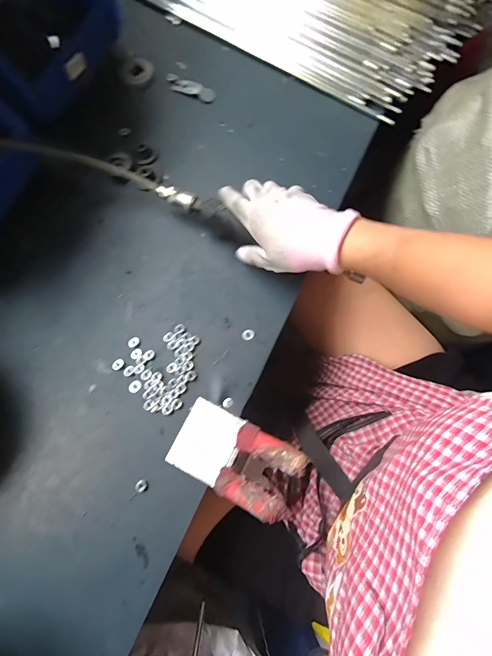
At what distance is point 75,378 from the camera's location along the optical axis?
1.302ft

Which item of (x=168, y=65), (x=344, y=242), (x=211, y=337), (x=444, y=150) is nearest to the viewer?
(x=344, y=242)

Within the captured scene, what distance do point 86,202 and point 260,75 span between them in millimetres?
307

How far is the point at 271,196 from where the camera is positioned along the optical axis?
1.201 ft

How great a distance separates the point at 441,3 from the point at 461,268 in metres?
0.471

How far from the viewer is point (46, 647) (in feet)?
1.089

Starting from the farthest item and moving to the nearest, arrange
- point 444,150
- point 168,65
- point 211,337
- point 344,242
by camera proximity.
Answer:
point 168,65 > point 444,150 > point 211,337 > point 344,242

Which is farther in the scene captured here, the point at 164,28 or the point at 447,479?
the point at 164,28

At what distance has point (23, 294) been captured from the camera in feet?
1.396

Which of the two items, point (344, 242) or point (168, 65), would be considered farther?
point (168, 65)

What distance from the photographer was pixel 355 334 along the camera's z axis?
0.503 metres

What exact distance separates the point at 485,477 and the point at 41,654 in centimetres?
43.5

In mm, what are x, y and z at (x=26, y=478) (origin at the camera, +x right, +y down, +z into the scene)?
(-238, 164, 369)

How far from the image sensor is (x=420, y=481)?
8.47 inches

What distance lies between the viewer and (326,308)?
0.511m

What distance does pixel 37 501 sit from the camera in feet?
1.179

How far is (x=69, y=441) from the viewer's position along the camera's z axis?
1.245ft

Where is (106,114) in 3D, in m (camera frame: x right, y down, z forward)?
(-0.205, -0.313, 0.512)

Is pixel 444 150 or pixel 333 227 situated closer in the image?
pixel 333 227

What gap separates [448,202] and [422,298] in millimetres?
212

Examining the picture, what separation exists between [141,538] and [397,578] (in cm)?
26.0

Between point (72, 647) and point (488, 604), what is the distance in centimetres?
38.3

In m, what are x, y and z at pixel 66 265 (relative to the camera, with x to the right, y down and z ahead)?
(-0.225, -0.078, 0.433)
